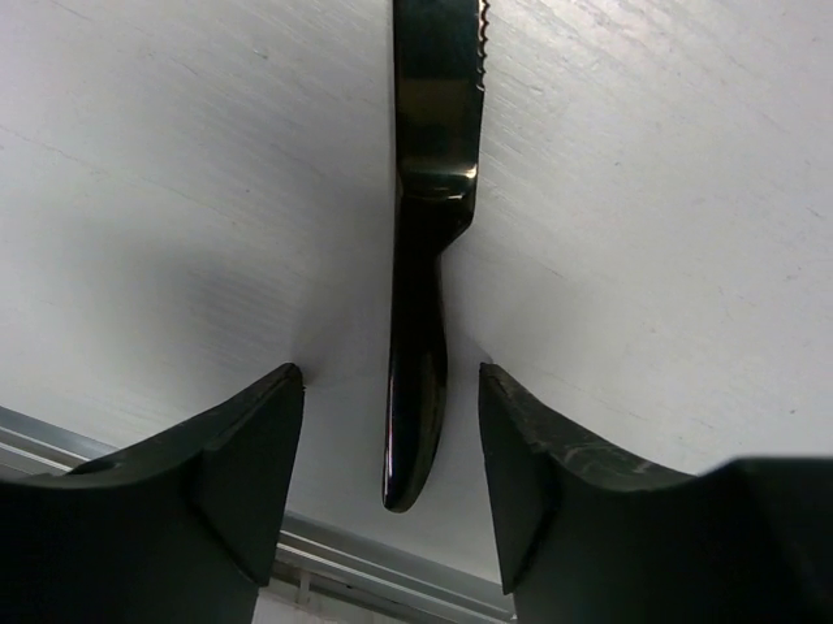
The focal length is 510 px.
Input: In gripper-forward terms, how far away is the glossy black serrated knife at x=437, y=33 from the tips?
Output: about 2.9 centimeters
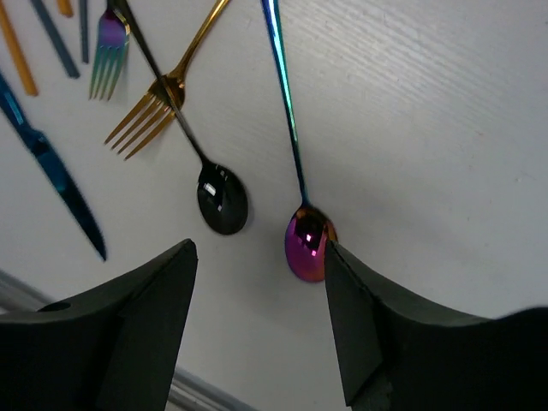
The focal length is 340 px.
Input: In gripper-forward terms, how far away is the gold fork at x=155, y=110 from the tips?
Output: about 13.0 centimeters
